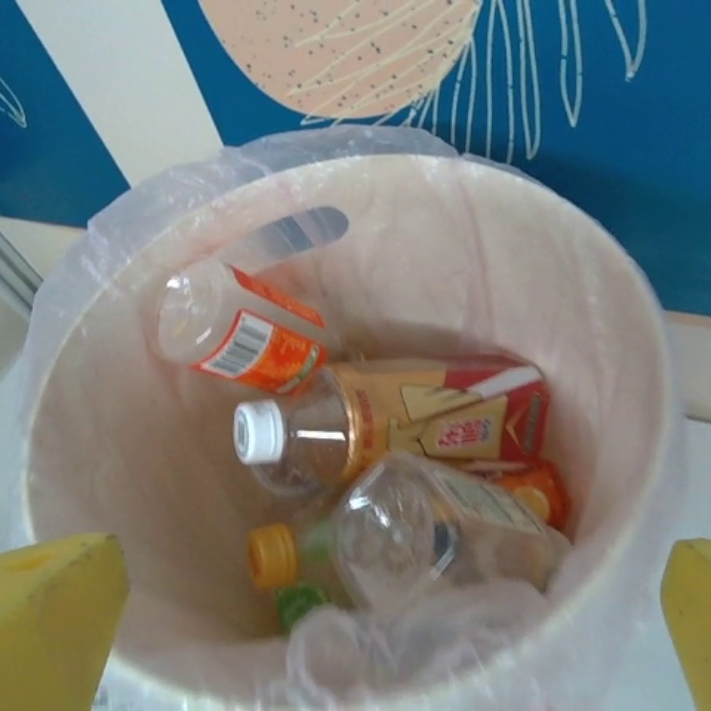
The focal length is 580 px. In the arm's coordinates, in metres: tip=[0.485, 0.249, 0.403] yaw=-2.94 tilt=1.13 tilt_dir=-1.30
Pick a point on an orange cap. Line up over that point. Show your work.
Orange cap: pixel (271, 544)
Where the gripper would land: (437, 664)
Error right in the image: about -0.087 m
Error up in the image: about 0.072 m
Image right, in the arm's axes = (cos(yaw), sin(yaw)) = (cos(-2.94), sin(-2.94)) = (-0.980, -0.200)
Image up, in the arm's axes = (-sin(yaw), cos(yaw)) = (0.200, -0.980)
Move = error right * image right + error up * image up = -0.087 * (-0.980, -0.200) + 0.072 * (0.200, -0.980) = (0.100, -0.053) m
New position = tip + move = (0.485, 0.249) + (0.100, -0.053) = (0.585, 0.196) m
Distance to move = sqrt(0.100^2 + (-0.053)^2) = 0.113 m
Lined up before the move (within 0.02 m)? 0.113 >= 0.02, so no
